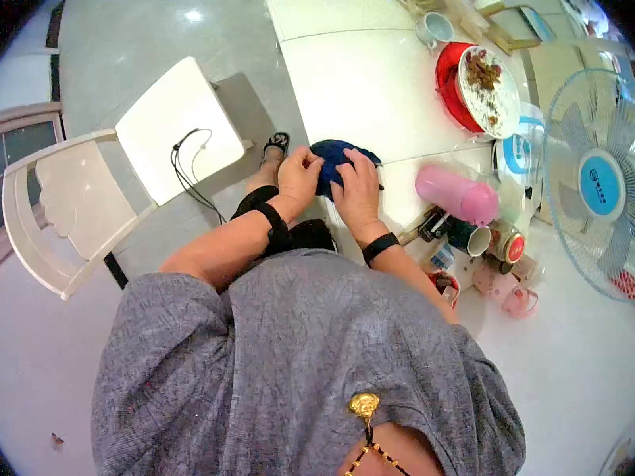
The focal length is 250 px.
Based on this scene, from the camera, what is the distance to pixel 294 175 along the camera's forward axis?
1.345 ft

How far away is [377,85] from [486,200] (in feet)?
1.010

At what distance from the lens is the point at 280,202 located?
396 millimetres

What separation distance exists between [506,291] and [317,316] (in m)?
0.624

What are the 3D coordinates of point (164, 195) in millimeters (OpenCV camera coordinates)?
(-531, -155, 722)

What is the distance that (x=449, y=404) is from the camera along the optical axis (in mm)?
152

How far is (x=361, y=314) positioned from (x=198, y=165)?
0.731 m

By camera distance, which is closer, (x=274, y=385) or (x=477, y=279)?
(x=274, y=385)

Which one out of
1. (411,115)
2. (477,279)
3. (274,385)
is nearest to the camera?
(274,385)

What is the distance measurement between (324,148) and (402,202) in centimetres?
20.9

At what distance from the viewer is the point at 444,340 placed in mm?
210

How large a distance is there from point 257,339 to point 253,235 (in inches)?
7.76

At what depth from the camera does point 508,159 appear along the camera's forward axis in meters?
0.458

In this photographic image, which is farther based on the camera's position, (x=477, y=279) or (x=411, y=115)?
(x=477, y=279)

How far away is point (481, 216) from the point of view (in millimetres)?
337

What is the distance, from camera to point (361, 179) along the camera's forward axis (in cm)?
41.4

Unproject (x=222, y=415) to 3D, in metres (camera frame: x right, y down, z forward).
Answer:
(-0.054, 0.098, 0.101)

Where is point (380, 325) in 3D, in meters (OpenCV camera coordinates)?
(0.057, 0.078, 0.205)

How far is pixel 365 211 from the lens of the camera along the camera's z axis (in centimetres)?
42.3

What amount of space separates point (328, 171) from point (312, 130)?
0.089 meters

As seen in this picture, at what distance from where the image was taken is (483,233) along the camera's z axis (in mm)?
501

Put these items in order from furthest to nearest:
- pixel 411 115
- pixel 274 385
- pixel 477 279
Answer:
pixel 477 279 > pixel 411 115 > pixel 274 385
